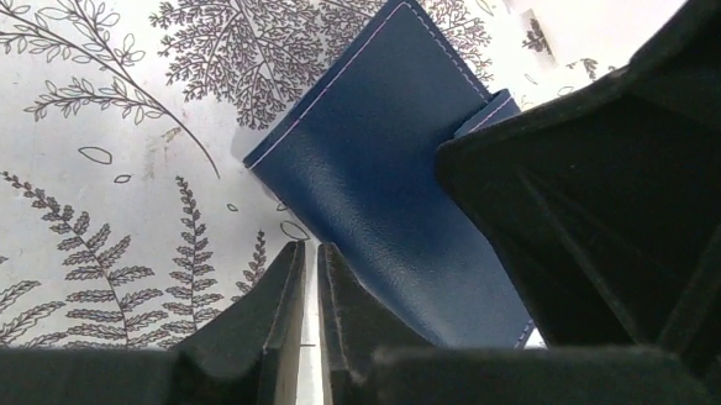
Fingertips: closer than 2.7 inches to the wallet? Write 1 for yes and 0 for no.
1
